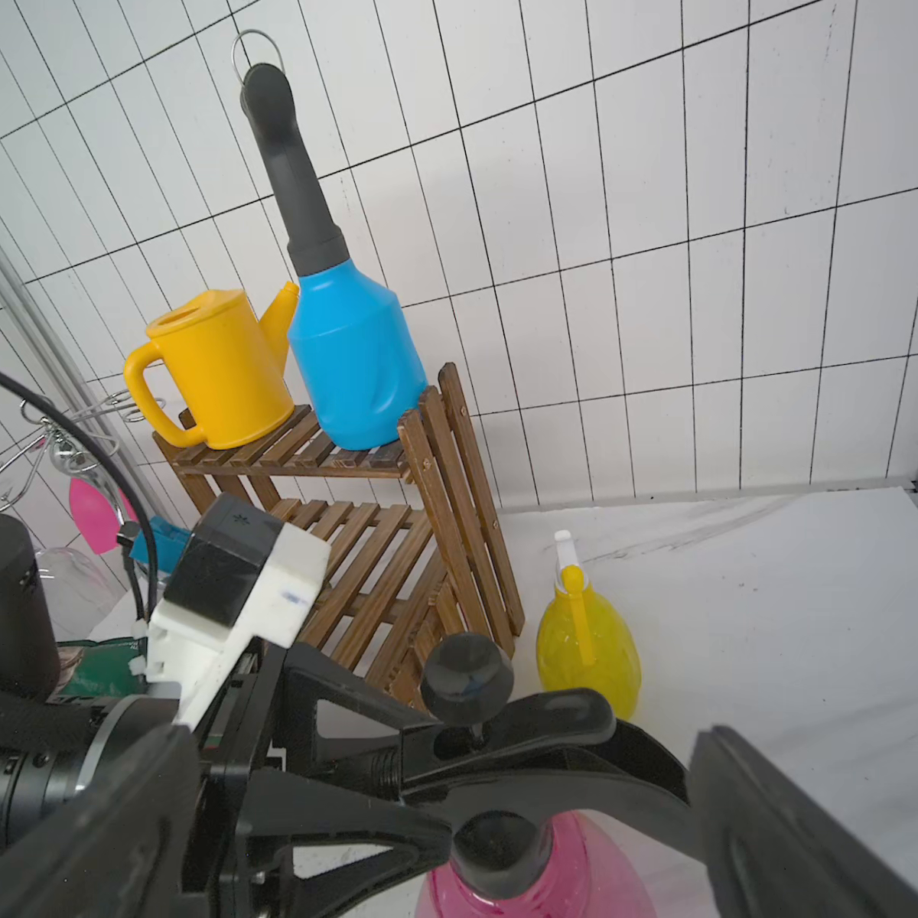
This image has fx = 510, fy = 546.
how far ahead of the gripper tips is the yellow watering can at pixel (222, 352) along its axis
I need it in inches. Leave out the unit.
15.4

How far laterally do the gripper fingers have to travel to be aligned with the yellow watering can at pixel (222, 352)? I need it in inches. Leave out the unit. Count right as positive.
-8.0

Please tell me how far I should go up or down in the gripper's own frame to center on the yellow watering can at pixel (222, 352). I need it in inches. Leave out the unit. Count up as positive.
-1.5

